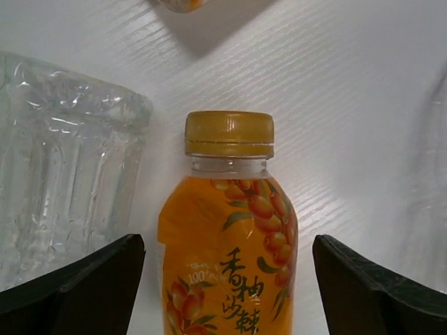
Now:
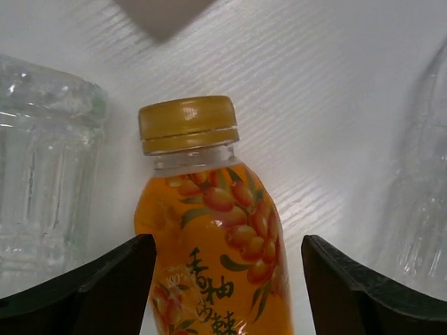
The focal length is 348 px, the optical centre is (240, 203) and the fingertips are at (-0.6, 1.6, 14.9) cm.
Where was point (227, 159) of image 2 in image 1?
[259, 172]
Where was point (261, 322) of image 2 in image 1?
[277, 322]
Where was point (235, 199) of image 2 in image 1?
[273, 208]
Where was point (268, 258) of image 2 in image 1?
[290, 265]
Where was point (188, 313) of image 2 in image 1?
[210, 309]
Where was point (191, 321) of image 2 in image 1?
[211, 317]
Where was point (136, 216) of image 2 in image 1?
[163, 214]
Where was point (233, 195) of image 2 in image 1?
[272, 204]
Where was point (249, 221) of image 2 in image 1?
[283, 230]
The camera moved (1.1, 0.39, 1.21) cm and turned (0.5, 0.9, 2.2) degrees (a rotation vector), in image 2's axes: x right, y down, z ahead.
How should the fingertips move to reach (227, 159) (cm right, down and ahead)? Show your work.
Same point in image 1: (259, 172)
Lens distortion: small
Without the rotation = (259, 172) rotated by (-0.5, -0.9, -2.2) degrees = (252, 174)
Parallax in x = 252 - 227 = 25 px
Pixels from centre = 252 - 240 = 12 px
Depth = (focal length * move right - pixels from centre * move ahead) / parallax = (348 * 1.1 - 12 * 1.21) / 25 = (382.8 - 14.52) / 25 = 368.28 / 25 = 14.7 cm
Right of the camera = (x - centre x) * depth / focal length = (227 - 240) * 14.7 / 348 = -0.5 cm
Down from the camera = (y - centre y) * depth / focal length = (159 - 203) * 14.7 / 348 = -1.9 cm
Offset = (right, down, depth) - fingertips = (-0.5, -1.9, 14.7) - (-0.6, 1.6, 14.9) = (0.1, -3.5, -0.2) cm
Between the fingers? no
